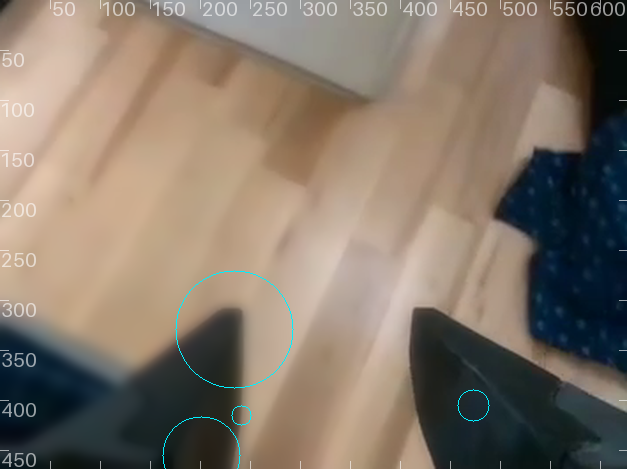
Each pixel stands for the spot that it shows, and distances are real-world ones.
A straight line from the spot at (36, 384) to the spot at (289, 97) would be eleven inches long.
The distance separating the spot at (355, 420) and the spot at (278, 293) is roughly four inches.
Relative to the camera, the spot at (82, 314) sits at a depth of fifteen inches.
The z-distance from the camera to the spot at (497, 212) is seventeen inches.
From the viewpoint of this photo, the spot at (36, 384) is twelve inches away.
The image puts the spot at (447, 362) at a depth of three inches.
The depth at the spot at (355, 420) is fifteen inches.
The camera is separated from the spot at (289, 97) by seventeen inches.
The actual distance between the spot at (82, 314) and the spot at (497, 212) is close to twelve inches.
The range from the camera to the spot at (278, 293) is fifteen inches.
